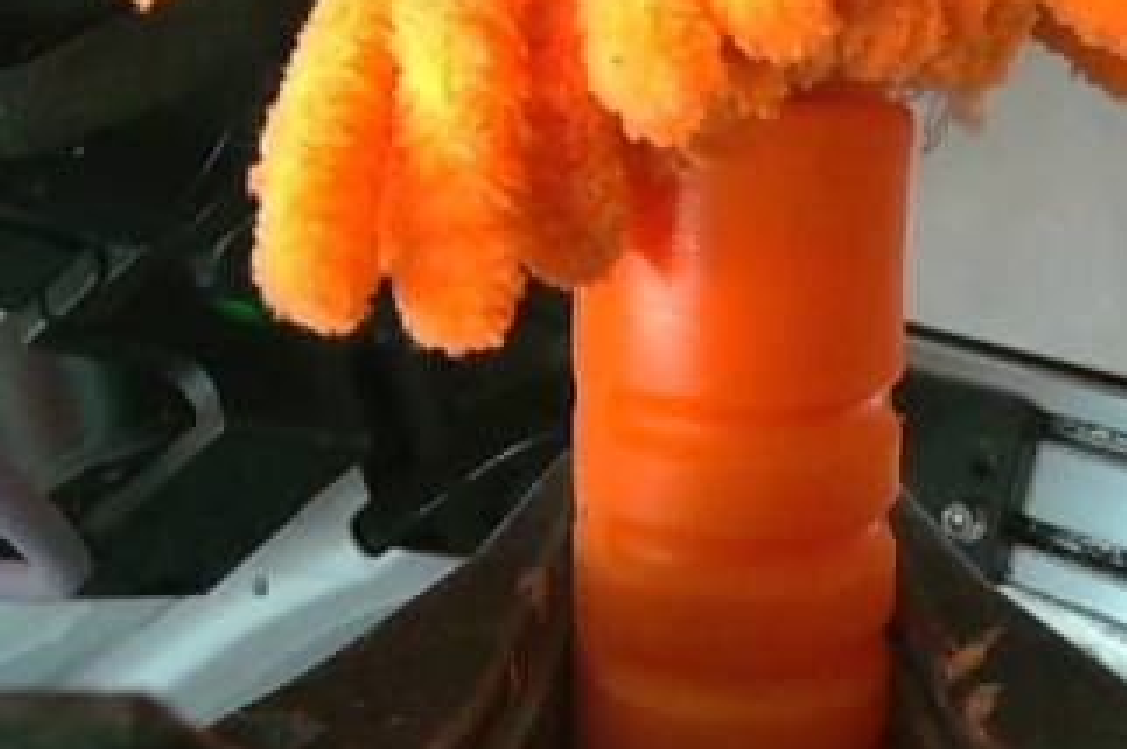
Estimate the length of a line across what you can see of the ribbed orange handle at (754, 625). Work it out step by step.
True size ≈ 2.2 cm
Edge pixels: (579, 618), (884, 631)
Apparent size = sqrt((884 - 579)^2 + (631 - 618)^2) = 305 px
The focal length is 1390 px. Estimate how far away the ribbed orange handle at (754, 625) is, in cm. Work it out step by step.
Depth = focal length * true size / apparent size = 1390 * 2.2 / 305 = 10.0 cm
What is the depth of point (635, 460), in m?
0.100
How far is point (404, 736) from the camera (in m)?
0.075
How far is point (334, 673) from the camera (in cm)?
8.7
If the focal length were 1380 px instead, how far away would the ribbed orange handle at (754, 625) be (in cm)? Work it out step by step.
Depth = focal length * true size / apparent size = 1380 * 2.2 / 305 = 10.0 cm
